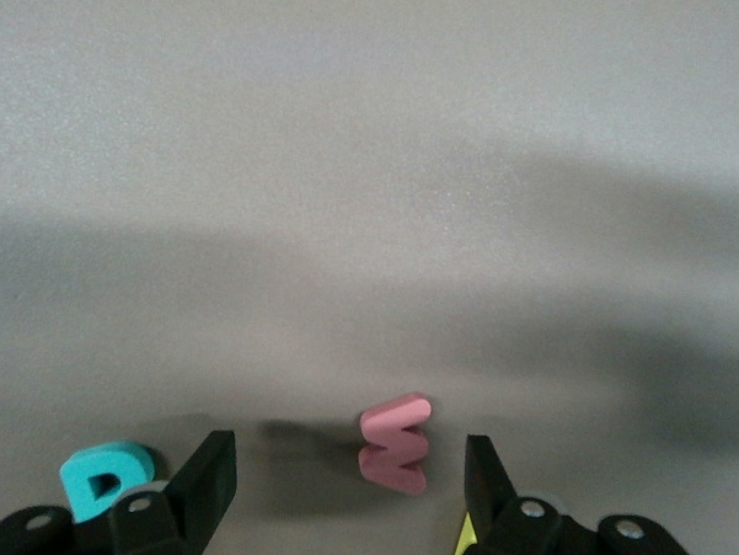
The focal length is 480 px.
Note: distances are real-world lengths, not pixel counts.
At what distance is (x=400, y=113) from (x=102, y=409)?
0.14 m

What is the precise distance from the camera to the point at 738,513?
196 millimetres

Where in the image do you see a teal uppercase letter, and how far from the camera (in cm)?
(103, 478), 15.8 cm

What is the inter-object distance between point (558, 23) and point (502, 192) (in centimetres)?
6.1

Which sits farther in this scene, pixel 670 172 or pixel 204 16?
pixel 670 172

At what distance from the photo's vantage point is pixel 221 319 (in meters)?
0.16

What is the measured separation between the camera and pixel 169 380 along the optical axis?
0.16 m

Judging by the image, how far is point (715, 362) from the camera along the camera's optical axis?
18.7 cm

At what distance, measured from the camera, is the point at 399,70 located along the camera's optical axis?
0.524 ft

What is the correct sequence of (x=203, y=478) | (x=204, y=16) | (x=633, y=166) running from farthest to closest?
(x=633, y=166)
(x=204, y=16)
(x=203, y=478)

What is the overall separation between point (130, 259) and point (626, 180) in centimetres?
17.6

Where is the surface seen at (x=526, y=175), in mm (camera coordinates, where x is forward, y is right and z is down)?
(169, 56, -36)

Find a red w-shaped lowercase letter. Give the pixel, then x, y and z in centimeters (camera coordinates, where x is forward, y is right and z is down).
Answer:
[397, 443], at (16.6, 1.0, 5.8)

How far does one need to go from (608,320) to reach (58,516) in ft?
0.59

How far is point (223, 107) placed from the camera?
0.15 m

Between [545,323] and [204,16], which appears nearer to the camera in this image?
[204,16]

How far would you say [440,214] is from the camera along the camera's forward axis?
0.17 meters

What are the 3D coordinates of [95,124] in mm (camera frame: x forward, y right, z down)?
(150, -85, -47)

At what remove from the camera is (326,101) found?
0.16 m
